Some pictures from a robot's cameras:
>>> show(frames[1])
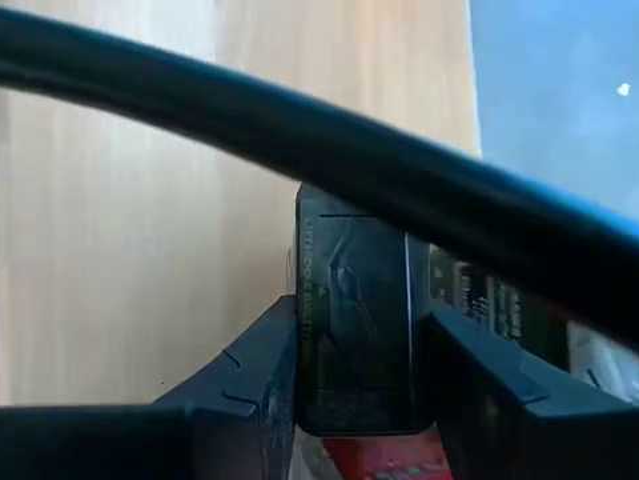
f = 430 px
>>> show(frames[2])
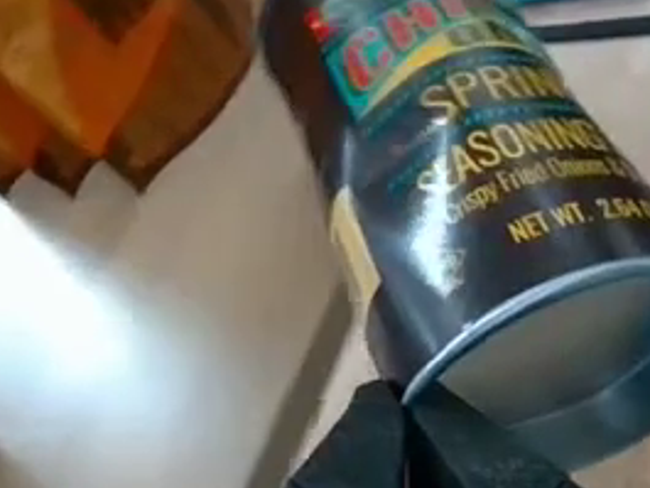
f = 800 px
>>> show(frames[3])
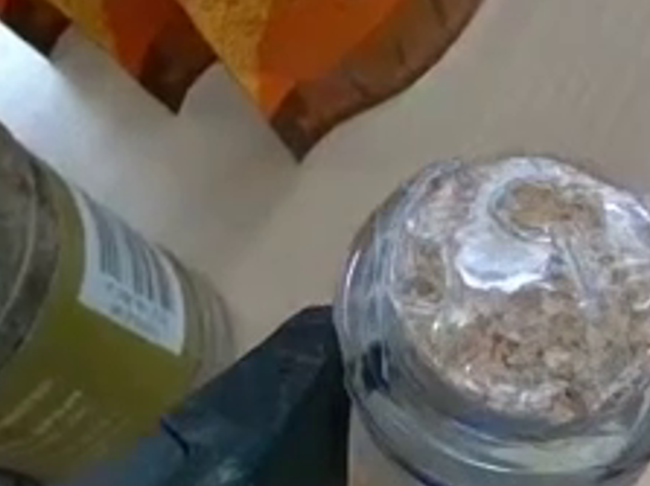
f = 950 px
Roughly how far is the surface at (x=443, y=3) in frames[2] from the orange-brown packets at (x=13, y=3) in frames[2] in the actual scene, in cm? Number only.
11.3

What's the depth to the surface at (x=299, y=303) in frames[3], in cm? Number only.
18.4

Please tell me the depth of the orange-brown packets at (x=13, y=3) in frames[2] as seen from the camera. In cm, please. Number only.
19.0

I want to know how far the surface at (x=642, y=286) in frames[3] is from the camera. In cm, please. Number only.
8.8

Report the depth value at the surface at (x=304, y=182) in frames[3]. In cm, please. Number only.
19.2

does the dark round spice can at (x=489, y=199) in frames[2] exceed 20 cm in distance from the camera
no

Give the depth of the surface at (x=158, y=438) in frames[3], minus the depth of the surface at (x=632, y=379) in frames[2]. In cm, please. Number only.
-5.0

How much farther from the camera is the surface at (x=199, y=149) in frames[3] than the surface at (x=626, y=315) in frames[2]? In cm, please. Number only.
8.3

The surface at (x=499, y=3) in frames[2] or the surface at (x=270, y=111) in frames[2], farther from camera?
surface at (x=270, y=111) in frames[2]

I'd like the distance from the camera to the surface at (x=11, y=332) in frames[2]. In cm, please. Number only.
22.6

